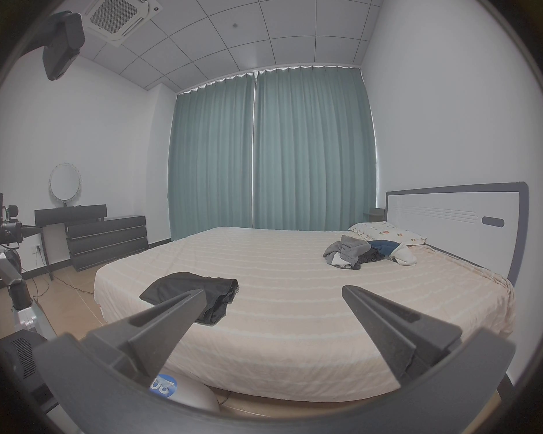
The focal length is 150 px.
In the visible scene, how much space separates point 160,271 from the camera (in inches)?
22.92

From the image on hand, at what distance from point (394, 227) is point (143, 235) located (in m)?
3.242

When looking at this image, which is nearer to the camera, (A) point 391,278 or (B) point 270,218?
(A) point 391,278

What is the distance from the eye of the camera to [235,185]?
211.3cm

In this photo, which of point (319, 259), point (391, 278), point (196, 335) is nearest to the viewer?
point (196, 335)

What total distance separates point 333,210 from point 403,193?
888 mm

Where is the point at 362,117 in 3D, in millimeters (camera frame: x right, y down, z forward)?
(1272, -1379, 1650)

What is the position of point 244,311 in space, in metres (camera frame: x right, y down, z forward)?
(-0.081, 0.282, 0.402)

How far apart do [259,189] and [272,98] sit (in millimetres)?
1398

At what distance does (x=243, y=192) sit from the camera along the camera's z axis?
2100mm

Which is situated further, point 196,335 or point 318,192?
point 318,192

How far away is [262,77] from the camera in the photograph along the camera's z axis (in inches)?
71.96

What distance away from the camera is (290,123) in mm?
1857

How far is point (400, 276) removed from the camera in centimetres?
52.6

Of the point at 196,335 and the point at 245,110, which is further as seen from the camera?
the point at 245,110

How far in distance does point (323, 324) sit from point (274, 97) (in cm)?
255.3

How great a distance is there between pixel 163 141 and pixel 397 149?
11.133 ft

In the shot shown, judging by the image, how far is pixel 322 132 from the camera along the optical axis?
179.2 cm

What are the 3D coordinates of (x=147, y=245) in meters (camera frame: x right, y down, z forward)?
(-1.975, 0.464, 1.950)

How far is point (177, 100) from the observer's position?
2142 mm

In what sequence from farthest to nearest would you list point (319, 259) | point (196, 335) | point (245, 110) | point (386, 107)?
point (245, 110) → point (386, 107) → point (319, 259) → point (196, 335)

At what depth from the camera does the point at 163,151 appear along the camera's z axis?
84.16 inches

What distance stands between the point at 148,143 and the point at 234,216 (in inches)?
73.76
